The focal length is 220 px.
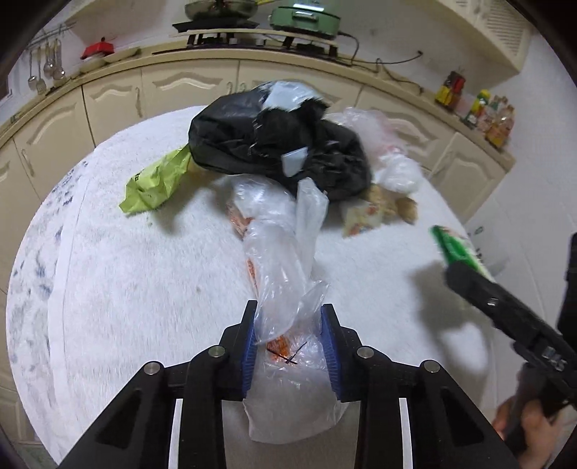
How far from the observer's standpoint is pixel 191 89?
57.9 cm

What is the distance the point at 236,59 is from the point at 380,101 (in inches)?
18.19

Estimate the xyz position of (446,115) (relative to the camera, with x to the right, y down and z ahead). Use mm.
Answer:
(566, -488, 569)

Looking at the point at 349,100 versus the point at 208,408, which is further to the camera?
the point at 349,100

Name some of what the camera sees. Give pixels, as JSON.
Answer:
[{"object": "lime-green wrapper", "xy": [155, 184]}, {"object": "small printed snack wrapper", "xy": [360, 220]}, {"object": "worktop", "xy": [144, 289]}]

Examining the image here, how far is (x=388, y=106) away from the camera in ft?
1.866

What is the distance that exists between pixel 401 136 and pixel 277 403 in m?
0.819

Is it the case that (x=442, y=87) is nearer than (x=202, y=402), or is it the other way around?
(x=202, y=402)

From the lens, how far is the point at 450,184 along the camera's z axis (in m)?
0.746

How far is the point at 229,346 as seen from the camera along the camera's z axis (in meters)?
0.083

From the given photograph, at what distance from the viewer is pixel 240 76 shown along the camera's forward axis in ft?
1.788

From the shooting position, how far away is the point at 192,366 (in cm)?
6.8

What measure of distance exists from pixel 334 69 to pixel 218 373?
2.575 feet

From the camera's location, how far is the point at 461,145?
0.596 metres

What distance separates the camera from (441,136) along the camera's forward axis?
0.597m

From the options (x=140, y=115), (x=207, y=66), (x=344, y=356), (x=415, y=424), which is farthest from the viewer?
(x=140, y=115)

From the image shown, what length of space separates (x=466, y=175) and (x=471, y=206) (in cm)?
19.2

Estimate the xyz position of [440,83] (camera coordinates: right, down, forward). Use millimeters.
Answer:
(817, -906, 778)
